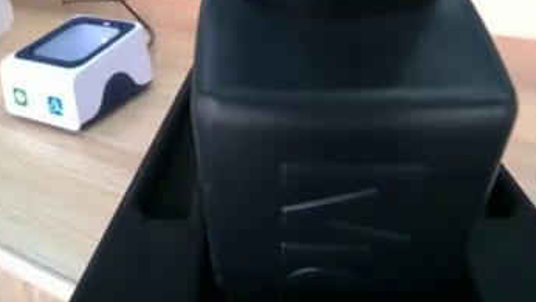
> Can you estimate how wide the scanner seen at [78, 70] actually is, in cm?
Approx. 15.0 centimeters.
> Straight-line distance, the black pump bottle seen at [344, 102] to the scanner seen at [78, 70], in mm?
Approx. 434 millimeters.
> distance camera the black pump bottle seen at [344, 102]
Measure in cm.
Approx. 5.6 centimeters.
